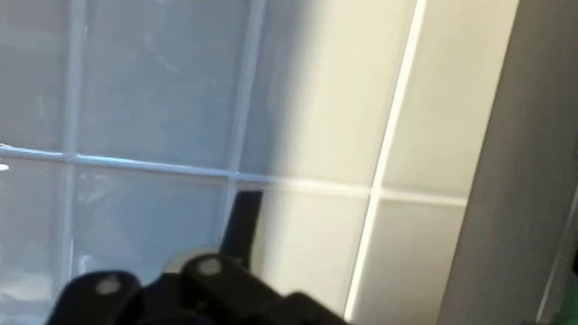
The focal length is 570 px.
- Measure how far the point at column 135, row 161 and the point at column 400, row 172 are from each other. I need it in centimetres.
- 18.4 centimetres.
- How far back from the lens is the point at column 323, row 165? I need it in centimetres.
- 39.5 centimetres.
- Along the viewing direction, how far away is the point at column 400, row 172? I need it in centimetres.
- 40.8 centimetres.
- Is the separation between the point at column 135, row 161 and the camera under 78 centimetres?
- Yep.
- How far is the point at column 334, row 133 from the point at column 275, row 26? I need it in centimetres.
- 8.4 centimetres.
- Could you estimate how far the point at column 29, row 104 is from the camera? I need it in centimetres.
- 34.3 centimetres.
